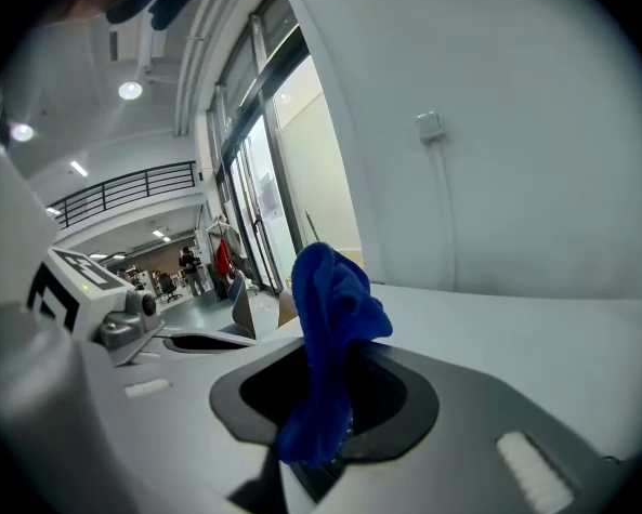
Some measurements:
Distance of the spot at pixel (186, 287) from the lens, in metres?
3.801 metres
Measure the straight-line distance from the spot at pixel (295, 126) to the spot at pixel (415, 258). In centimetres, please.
147.5 centimetres
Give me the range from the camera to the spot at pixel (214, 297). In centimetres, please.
332.8 centimetres
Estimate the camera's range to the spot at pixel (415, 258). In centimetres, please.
56.1 centimetres
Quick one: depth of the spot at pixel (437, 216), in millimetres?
462 millimetres
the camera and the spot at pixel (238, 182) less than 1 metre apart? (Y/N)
N
